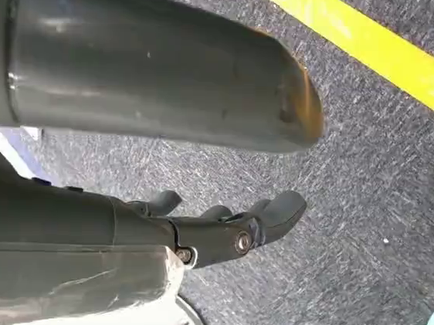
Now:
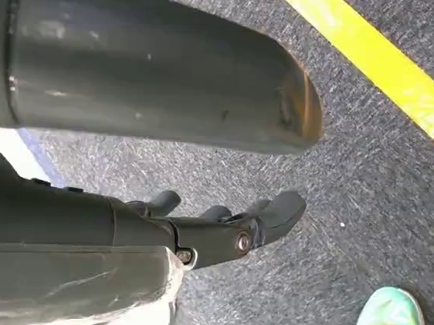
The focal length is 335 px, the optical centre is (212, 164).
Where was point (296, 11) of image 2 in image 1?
[309, 28]
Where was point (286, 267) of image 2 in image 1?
[329, 293]
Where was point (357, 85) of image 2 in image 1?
[382, 92]
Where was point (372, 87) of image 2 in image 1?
[399, 92]
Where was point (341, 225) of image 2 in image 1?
[385, 241]
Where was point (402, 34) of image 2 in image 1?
[424, 34]
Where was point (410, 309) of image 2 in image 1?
out of view
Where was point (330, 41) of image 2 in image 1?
[347, 52]
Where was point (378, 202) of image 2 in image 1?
[423, 212]
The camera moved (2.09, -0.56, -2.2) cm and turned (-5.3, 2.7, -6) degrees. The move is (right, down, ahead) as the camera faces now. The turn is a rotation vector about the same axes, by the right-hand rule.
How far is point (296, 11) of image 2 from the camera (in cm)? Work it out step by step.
Match in image 1: (309, 28)
Lens distortion: small
Corrected for the turn = (309, 28) rotated by (5.3, -2.7, 6) degrees = (311, 3)
Disparity in x = 311 - 296 = 15 px
Pixels from centre = 311 - 212 = 99 px
Depth = (focal length * move right - pixels from centre * move ahead) / disparity = (335 * 2.09 - 99 * (-2.2)) / 15 = (700.15 - (-217.8)) / 15 = 917.95 / 15 = 61.2 cm
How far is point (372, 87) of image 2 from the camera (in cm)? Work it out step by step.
Match in image 1: (399, 92)
Lens distortion: small
Corrected for the turn = (399, 92) rotated by (5.3, -2.7, 6) degrees = (391, 80)
Disparity in x = 391 - 372 = 19 px
Pixels from centre = 391 - 212 = 179 px
Depth = (focal length * move right - pixels from centre * move ahead) / disparity = (335 * 2.09 - 179 * (-2.2)) / 19 = (700.15 - (-393.8)) / 19 = 1093.95 / 19 = 57.6 cm
